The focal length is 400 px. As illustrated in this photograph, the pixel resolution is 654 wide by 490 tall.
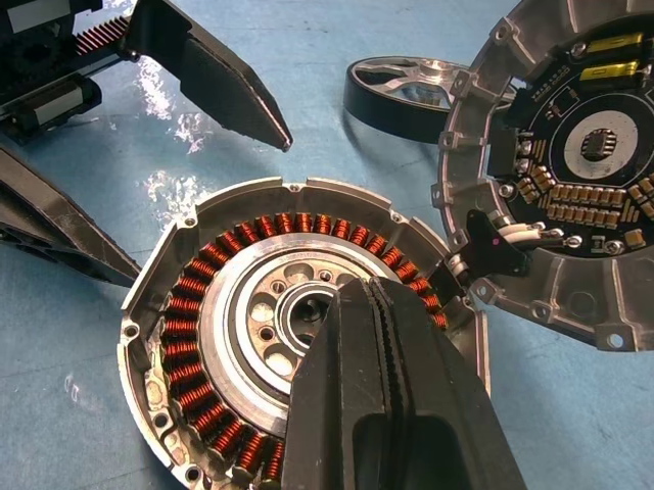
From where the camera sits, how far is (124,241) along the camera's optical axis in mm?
141

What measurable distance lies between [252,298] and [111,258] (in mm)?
38

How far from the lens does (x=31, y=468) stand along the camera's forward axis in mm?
100

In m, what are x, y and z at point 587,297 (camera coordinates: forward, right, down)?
(0.091, 0.061, 0.012)

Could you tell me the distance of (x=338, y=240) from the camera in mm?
126

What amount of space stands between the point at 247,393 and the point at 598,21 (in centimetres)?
11.9

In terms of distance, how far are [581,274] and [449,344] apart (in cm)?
4.1

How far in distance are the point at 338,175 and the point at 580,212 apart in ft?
0.34

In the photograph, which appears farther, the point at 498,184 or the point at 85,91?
the point at 85,91

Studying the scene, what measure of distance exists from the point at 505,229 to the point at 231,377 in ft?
0.26

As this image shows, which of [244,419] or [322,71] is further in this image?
[322,71]

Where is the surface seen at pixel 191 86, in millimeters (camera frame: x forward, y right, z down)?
(157, -51, -62)

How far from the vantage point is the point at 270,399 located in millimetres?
95

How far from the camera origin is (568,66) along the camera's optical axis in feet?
0.33

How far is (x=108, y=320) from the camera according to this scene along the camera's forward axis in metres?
0.12

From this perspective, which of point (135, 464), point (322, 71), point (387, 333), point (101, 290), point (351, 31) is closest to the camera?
point (387, 333)

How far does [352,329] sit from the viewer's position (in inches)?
2.97

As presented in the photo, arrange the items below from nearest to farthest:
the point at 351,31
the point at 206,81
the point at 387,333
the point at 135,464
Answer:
the point at 387,333
the point at 135,464
the point at 206,81
the point at 351,31

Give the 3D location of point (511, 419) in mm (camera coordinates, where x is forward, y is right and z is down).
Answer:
(132, 62, 57)

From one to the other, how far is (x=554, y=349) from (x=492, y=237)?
7.0cm

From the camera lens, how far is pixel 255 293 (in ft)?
0.36

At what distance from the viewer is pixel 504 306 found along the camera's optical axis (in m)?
0.11

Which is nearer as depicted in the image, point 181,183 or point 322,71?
point 181,183
